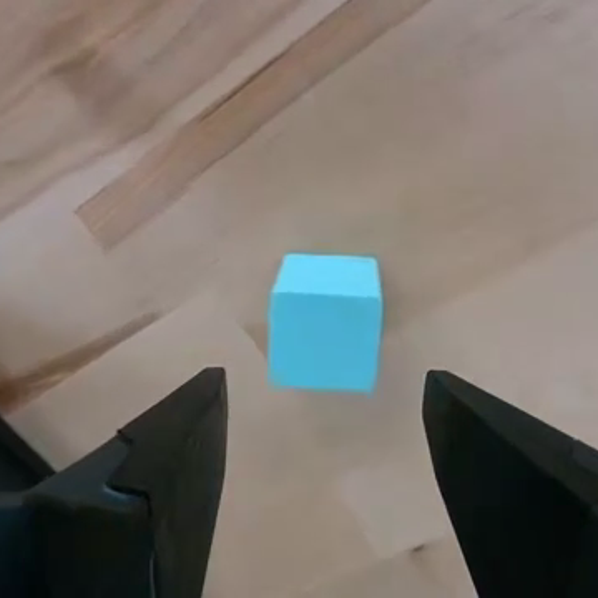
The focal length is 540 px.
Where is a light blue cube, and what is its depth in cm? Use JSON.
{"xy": [326, 304], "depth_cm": 14.2}
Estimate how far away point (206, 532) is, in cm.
8.8
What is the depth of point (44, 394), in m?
0.203
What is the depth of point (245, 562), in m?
0.229
